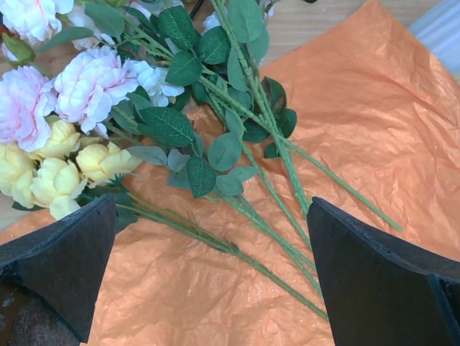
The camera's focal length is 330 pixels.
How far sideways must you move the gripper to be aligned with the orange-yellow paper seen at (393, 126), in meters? 0.210 m right.
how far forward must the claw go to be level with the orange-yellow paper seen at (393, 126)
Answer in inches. 7.8 in.
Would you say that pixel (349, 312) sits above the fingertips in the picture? No.
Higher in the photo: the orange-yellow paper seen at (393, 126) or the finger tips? The orange-yellow paper seen at (393, 126).
